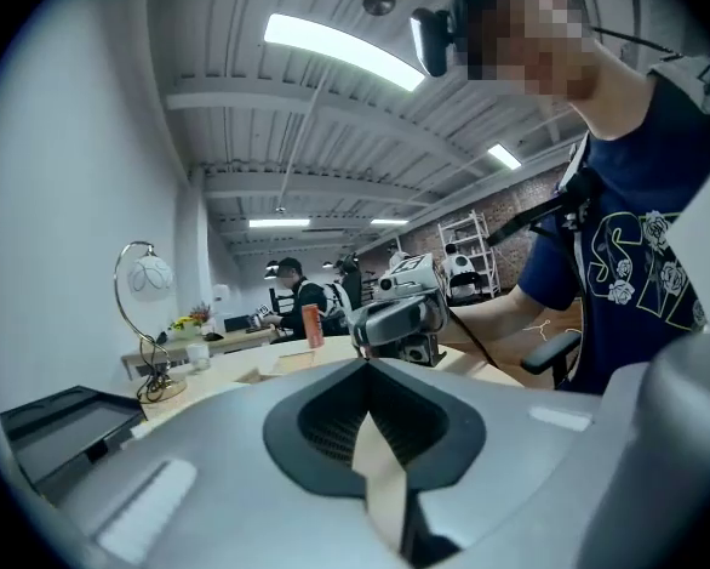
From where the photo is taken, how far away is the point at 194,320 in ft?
3.544

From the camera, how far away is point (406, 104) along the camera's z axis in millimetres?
1388

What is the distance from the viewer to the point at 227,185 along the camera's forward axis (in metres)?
1.953

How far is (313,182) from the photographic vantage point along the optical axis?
8.015 feet
